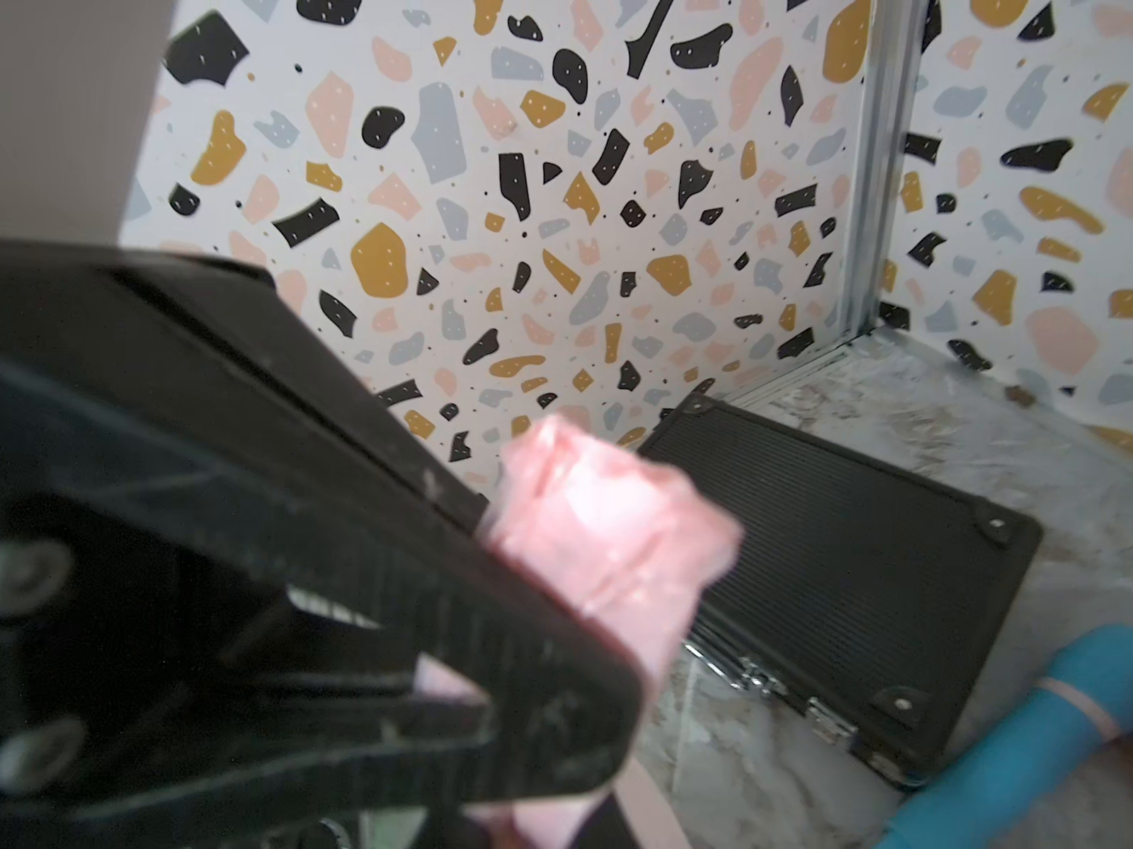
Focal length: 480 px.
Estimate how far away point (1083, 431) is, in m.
0.448
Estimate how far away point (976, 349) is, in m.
0.529
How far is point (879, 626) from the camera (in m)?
0.330
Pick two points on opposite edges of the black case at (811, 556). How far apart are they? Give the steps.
True size: about 21.3 cm
Edge pixels: (752, 690), (858, 454)
Size in the image = sqrt((858 - 752)^2 + (690 - 454)^2) = 259 px
